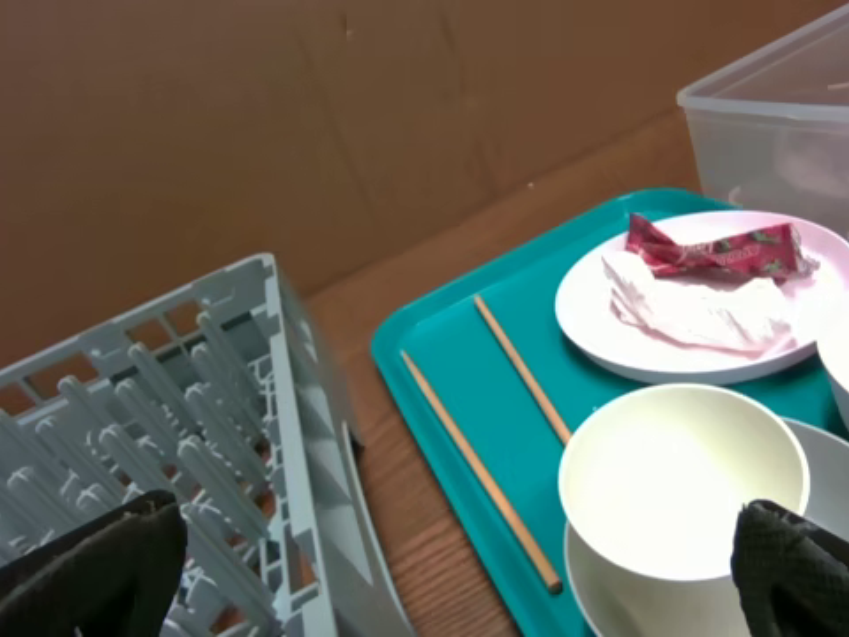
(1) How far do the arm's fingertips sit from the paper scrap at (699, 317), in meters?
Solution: About 0.304 m.
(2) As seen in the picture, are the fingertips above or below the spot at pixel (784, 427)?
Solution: Below.
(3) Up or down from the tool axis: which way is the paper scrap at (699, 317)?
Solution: Down.
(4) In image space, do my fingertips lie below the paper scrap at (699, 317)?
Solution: Yes.
